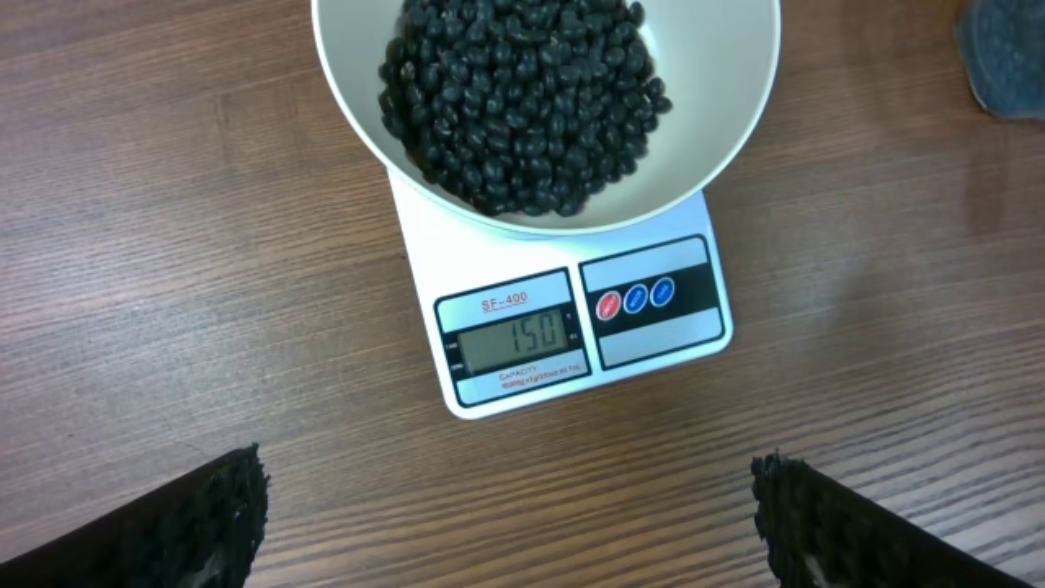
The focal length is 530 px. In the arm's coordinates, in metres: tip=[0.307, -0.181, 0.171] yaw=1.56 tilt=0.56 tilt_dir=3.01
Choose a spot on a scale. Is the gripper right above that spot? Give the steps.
Scale: pixel (560, 312)
Spot straight below the gripper: (496, 398)
Gap right in the picture ≈ 0.031 m
Gap up in the picture ≈ 0.042 m
Picture right, in the arm's axes = (cos(yaw), sin(yaw)) = (cos(1.56), sin(1.56)) = (0.011, 1.000)
Picture up, in the arm's axes = (-sin(yaw), cos(yaw)) = (-1.000, 0.011)
Move = gap right · picture right + gap up · picture up = 0.031 · (0.011, 1.000) + 0.042 · (-1.000, 0.011) = (-0.042, 0.031) m
New position = tip + move = (0.307, -0.181) + (-0.042, 0.031) = (0.265, -0.150) m
Distance to move = √((-0.042)² + 0.031²) = 0.052 m
Lined up (within 0.02 m)? 0.052 ≥ 0.02, so no
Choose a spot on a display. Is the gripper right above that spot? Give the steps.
Display: pixel (502, 343)
Spot straight below the gripper: (496, 398)
Gap right in the picture ≈ 0.002 m
Gap up in the picture ≈ 0.027 m
Picture right, in the arm's axes = (cos(yaw), sin(yaw)) = (cos(1.56), sin(1.56)) = (0.011, 1.000)
Picture up, in the arm's axes = (-sin(yaw), cos(yaw)) = (-1.000, 0.011)
Move = gap right · picture right + gap up · picture up = 0.002 · (0.011, 1.000) + 0.027 · (-1.000, 0.011) = (-0.027, 0.002) m
New position = tip + move = (0.307, -0.181) + (-0.027, 0.002) = (0.280, -0.179) m
Distance to move = √((-0.027)² + 0.002²) = 0.027 m
Lined up (within 0.02 m)? 0.027 ≥ 0.02, so no
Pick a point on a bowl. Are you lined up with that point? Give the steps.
Bowl: pixel (712, 38)
Spot straight below the gripper: (496, 398)
Gap right in the picture ≈ 0.088 m
Gap up in the picture ≈ 0.158 m
Picture right, in the arm's axes = (cos(yaw), sin(yaw)) = (cos(1.56), sin(1.56)) = (0.011, 1.000)
Picture up, in the arm's axes = (-sin(yaw), cos(yaw)) = (-1.000, 0.011)
Move = gap right · picture right + gap up · picture up = 0.088 · (0.011, 1.000) + 0.158 · (-1.000, 0.011) = (-0.157, 0.090) m
New position = tip + move = (0.307, -0.181) + (-0.157, 0.090) = (0.150, -0.091) m
Distance to move = √((-0.157)² + 0.090²) = 0.181 m
Lined up (within 0.02 m)? 0.181 ≥ 0.02, so no
